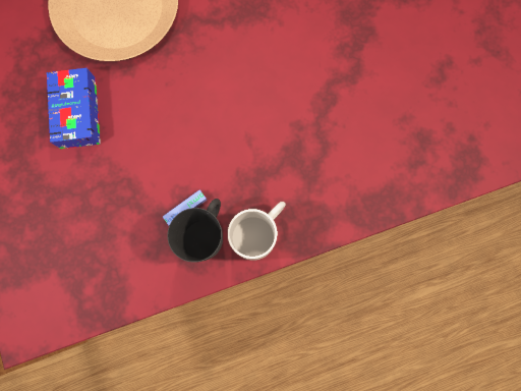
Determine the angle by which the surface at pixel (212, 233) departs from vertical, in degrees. 89
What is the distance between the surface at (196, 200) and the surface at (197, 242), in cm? 7.2
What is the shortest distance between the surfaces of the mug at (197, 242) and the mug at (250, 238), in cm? 0.8
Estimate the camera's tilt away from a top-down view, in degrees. 10
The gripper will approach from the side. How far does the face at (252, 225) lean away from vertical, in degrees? 90
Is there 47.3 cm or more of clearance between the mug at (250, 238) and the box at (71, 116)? no
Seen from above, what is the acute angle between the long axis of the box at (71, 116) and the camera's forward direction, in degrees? 7
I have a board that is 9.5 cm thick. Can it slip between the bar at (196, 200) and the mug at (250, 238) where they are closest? no
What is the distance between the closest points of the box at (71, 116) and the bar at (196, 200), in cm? 17.7
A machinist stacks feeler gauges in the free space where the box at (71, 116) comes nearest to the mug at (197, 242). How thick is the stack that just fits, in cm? 21.5
